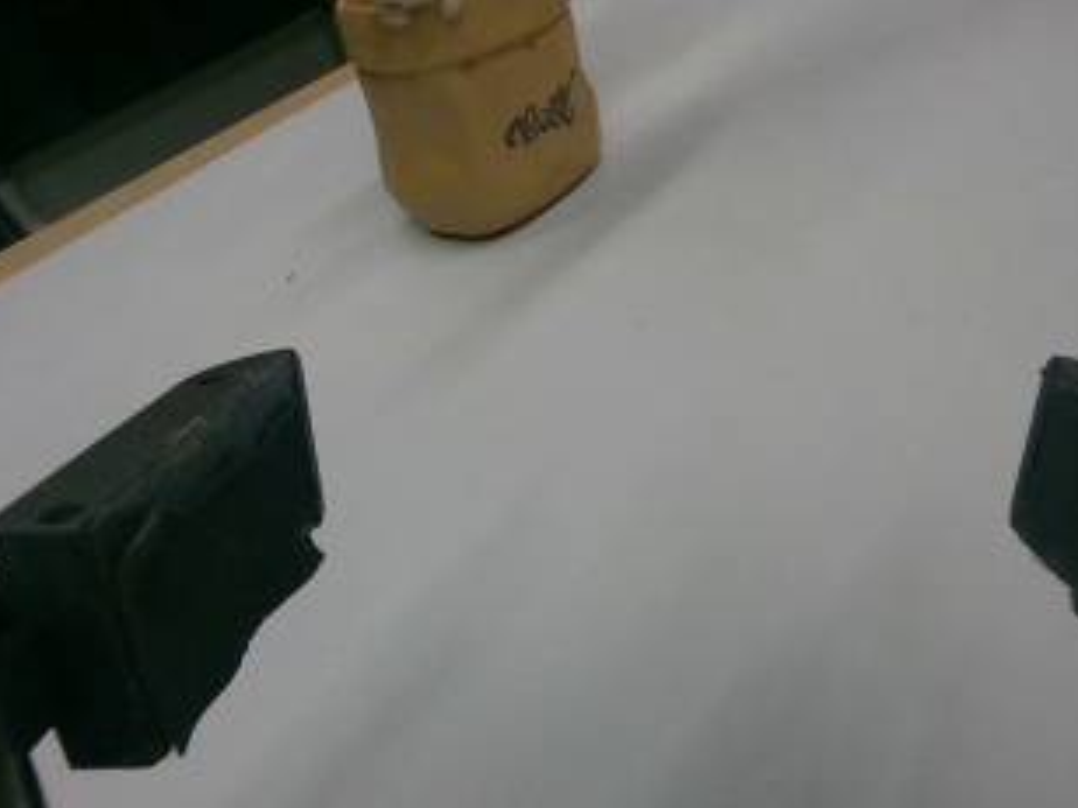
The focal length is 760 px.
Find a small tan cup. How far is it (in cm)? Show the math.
Location: (481, 99)
Endpoints: (377, 126), (583, 72)
Apparent span = sqrt((583 - 377)^2 + (126 - 72)^2) = 213 px
Actual span ≈ 7.4 cm
Distance from the camera = focal length * actual span / apparent span = 760 * 7.4 / 213 = 26.4 cm
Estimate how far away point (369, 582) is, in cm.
17.6
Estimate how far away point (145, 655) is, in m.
0.065
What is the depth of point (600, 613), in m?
0.159
